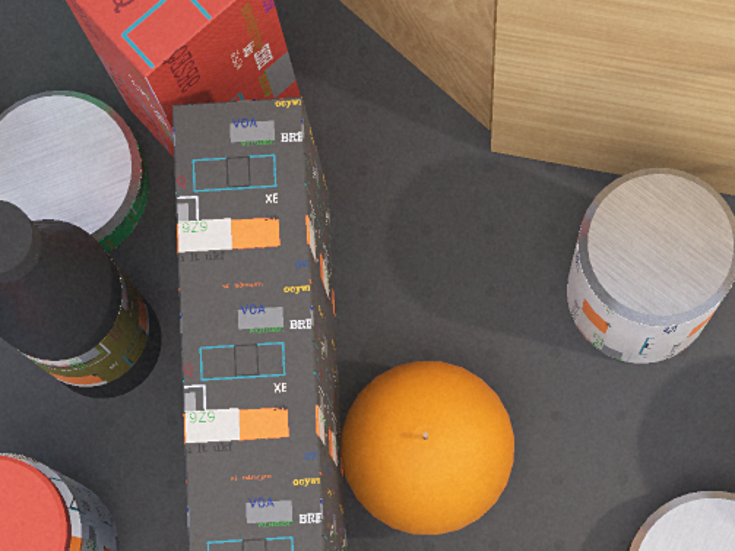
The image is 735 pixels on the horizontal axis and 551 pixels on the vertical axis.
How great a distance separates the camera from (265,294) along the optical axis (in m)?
0.82

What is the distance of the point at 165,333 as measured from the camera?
98.7 centimetres

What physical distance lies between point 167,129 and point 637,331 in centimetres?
24.0

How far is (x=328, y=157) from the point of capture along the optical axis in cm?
100.2

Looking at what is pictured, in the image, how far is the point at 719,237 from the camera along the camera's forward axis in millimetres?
870

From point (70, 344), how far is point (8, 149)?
0.17 metres

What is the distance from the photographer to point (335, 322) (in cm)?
98.2

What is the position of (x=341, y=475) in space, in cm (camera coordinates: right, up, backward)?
(-1.3, -9.9, -94.7)

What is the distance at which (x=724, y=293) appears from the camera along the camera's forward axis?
86.8 centimetres

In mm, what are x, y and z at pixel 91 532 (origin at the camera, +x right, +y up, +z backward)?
(-128, -119, -889)

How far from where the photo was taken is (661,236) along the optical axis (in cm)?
87.2

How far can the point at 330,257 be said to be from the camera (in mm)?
979

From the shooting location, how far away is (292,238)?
32.44 inches

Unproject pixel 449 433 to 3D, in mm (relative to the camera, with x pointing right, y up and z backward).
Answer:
(38, -73, -891)
